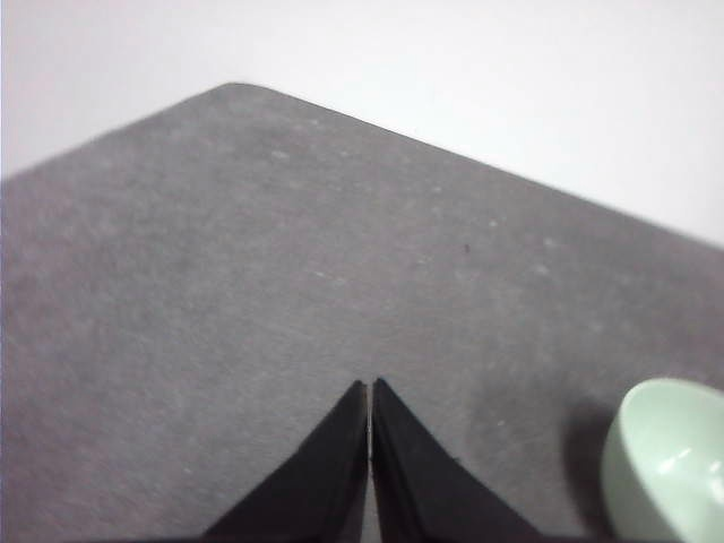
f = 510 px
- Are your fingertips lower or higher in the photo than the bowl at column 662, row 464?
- higher
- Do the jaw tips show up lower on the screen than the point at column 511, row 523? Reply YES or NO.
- NO
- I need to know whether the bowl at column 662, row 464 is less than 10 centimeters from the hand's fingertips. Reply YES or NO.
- NO
